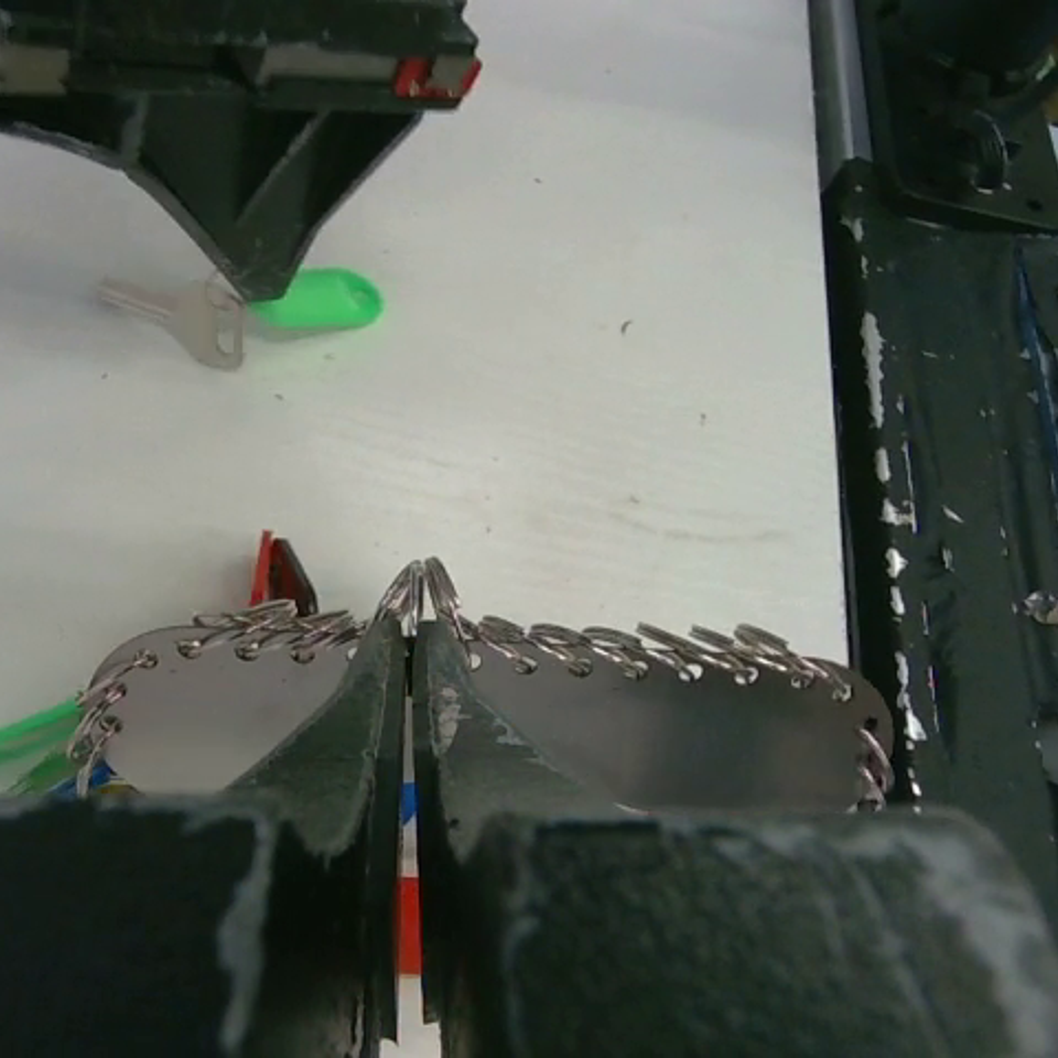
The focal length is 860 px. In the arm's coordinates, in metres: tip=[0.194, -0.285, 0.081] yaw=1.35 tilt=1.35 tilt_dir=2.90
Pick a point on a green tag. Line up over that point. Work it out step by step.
Green tag: pixel (329, 298)
Going straight down, the gripper lands at: (387, 734)
Error right in the image ≈ -0.020 m
Error up in the image ≈ 0.128 m
Image right, in the arm's axes = (cos(yaw), sin(yaw)) = (cos(1.35), sin(1.35)) = (0.219, 0.976)
Image up, in the arm's axes = (-sin(yaw), cos(yaw)) = (-0.976, 0.219)
Move = error right × image right + error up × image up = -0.020 × (0.219, 0.976) + 0.128 × (-0.976, 0.219) = (-0.129, 0.009) m
New position = tip + move = (0.194, -0.285) + (-0.129, 0.009) = (0.065, -0.276) m
Distance to move = √((-0.129)² + 0.009²) = 0.129 m
Lined up before moving (within 0.02 m)? 0.129 ≥ 0.02, so no
